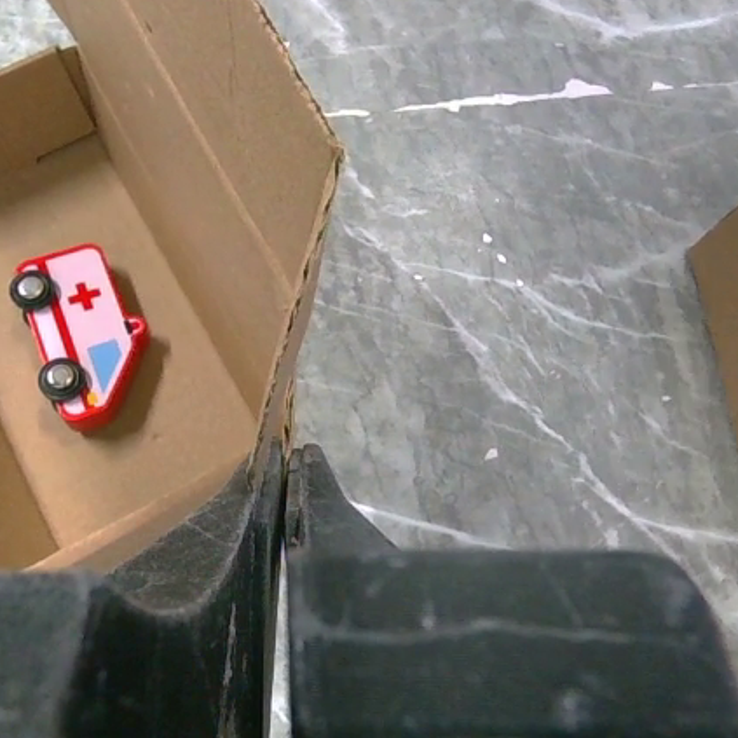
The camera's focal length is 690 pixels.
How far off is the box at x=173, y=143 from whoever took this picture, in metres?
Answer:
Approx. 0.180 metres.
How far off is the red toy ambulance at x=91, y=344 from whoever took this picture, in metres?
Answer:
Approx. 0.258 metres.
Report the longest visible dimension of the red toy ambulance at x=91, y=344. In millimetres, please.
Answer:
Approx. 70 millimetres.
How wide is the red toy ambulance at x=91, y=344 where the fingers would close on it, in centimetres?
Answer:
Approx. 3.9 centimetres.
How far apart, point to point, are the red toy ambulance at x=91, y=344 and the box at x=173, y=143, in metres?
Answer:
Approx. 0.104 metres.
